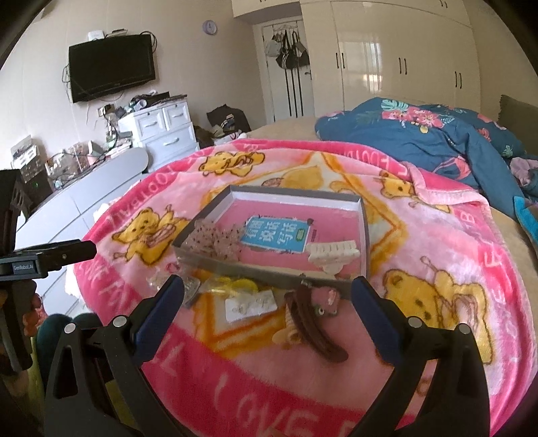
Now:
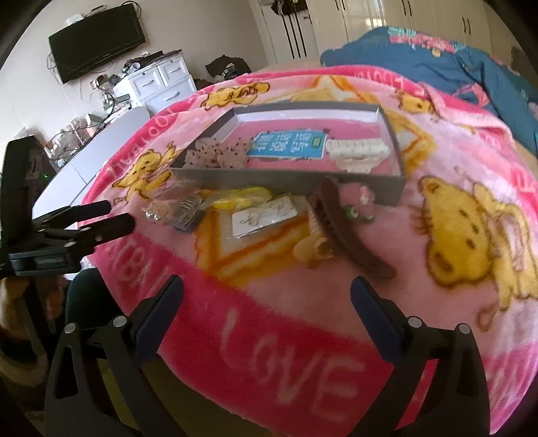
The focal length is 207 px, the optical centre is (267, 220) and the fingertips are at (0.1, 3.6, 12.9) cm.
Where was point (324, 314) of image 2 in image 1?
[291, 383]
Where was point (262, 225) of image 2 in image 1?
[250, 314]
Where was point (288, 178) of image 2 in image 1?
[272, 274]
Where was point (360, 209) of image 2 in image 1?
[326, 308]
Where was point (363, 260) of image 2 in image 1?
[323, 348]
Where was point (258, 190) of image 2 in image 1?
[247, 284]
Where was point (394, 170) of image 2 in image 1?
[362, 268]
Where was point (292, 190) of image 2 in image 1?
[275, 284]
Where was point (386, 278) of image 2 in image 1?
[339, 361]
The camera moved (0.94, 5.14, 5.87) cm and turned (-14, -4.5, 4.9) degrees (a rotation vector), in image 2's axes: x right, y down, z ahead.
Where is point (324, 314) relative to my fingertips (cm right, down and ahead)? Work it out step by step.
Same point in image 1: (291, 383)
Lens distortion: too large to triangulate
Depth by eye: about 14.1 cm
Right of the camera: about 4.3 cm
Down from the camera: about 7.1 cm
Offset = (right, down, depth) - fingertips = (4.3, 7.1, 14.1) - (0.1, 3.6, 12.9) = (4.2, 3.5, 1.2) cm
Between the fingers? no
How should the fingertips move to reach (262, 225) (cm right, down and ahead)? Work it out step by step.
Same point in image 1: (250, 314)
Lens distortion: too large to triangulate
Depth by eye: about 19.4 cm
Right of the camera = (x - centre x) * depth / focal length = (262 - 267) * 19.4 / 207 = -0.5 cm
Down from the camera = (y - centre y) * depth / focal length = (225 - 220) * 19.4 / 207 = 0.5 cm
Offset = (right, down, depth) - fingertips = (-0.5, 0.5, 19.4) - (0.1, 3.6, 12.9) = (-0.6, -3.1, 6.5) cm
Between the fingers? no
